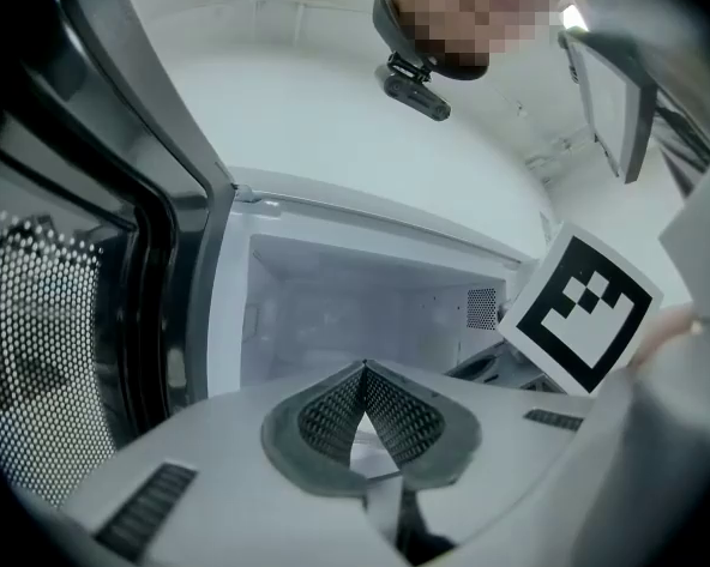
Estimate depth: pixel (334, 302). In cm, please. I'd say 39 centimetres.
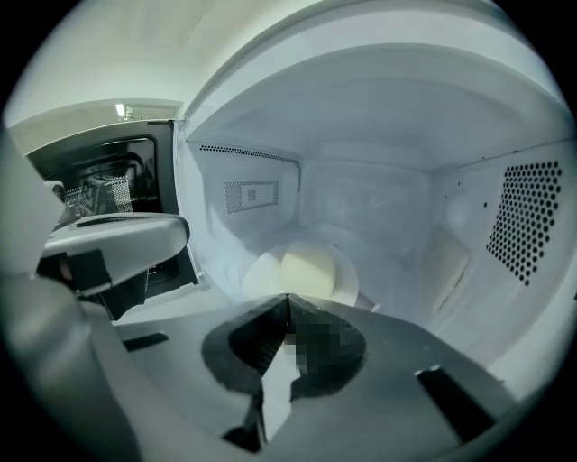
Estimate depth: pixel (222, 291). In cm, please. I'd say 15 centimetres.
